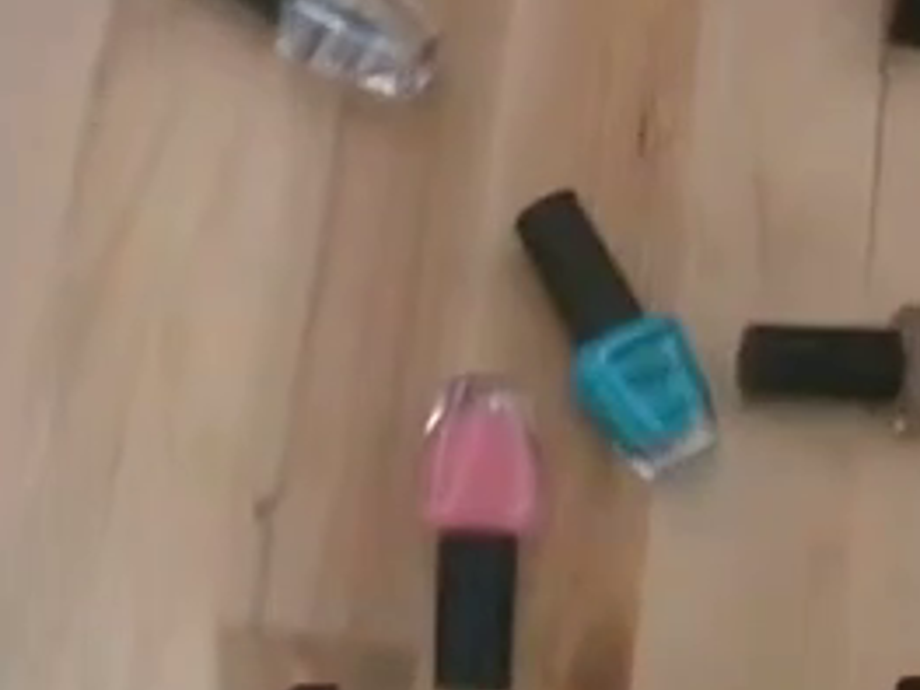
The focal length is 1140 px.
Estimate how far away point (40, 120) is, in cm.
24.6
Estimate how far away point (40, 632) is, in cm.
22.5
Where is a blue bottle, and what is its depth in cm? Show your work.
Pixel: (641, 390)
Opposite edges: (546, 196), (679, 463)
Size in the image = sqrt((679 - 546)^2 + (463 - 196)^2) = 298 px
Actual size ≈ 6.2 cm
Depth = focal length * actual size / size in the image = 1140 * 6.2 / 298 = 23.7 cm
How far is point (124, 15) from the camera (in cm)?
25.3
